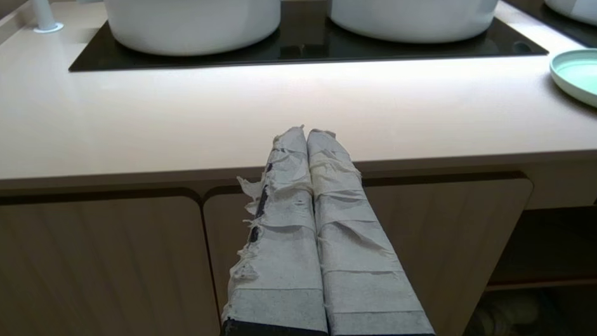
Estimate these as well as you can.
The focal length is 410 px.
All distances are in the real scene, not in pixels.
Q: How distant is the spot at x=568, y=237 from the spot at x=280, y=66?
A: Somewhere around 79.9 centimetres.
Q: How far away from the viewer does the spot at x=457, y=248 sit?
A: Around 59.2 centimetres.
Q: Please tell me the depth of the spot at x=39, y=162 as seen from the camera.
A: About 46.9 centimetres.
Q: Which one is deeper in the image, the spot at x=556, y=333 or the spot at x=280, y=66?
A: The farther one is the spot at x=556, y=333.
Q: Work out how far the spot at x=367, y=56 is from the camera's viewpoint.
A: About 73.2 centimetres.
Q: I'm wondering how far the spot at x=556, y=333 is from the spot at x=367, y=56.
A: I'd say 86.5 centimetres.
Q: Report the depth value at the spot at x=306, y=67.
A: The depth is 69.4 centimetres.
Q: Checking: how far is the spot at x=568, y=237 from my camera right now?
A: The camera is 100.6 centimetres from the spot at x=568, y=237.
